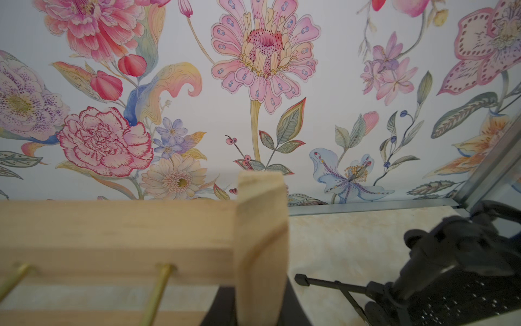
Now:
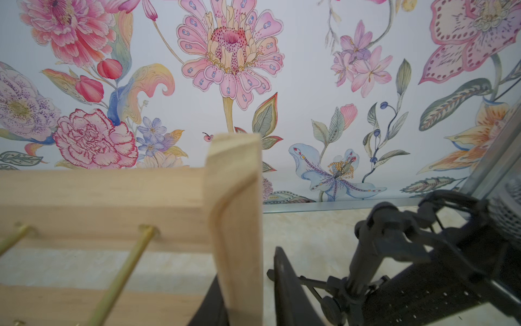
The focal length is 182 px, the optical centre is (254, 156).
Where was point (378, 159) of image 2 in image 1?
[391, 164]
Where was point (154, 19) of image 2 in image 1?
[188, 16]
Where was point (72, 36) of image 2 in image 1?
[93, 27]
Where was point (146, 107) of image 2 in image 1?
[168, 107]
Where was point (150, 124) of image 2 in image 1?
[170, 125]
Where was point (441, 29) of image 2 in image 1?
[464, 45]
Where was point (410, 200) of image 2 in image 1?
[414, 202]
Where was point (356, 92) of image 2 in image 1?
[380, 100]
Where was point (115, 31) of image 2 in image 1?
[143, 25]
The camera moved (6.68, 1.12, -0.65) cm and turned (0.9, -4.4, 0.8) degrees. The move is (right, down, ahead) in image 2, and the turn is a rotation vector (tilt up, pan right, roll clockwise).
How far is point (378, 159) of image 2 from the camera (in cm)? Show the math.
Same point in image 1: (391, 164)
Lens distortion: small
With the camera's turn undone = (391, 164) rotated by (-0.9, 4.4, -0.8) degrees = (415, 165)
Disparity in x = 415 − 378 = 37 px
Pixels from centre = 415 − 254 = 161 px
Depth = (focal length × move right − pixels from centre × move ahead) / disparity = (182 × 6.68 − 161 × (-0.65)) / 37 = (1215.76 − (-104.65)) / 37 = 1320.41 / 37 = 35.7 cm
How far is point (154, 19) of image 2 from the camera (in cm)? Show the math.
Same point in image 1: (188, 16)
Lens distortion: small, but non-square pixels can throw off triangulation
Estimated depth ≈ 24.4 cm
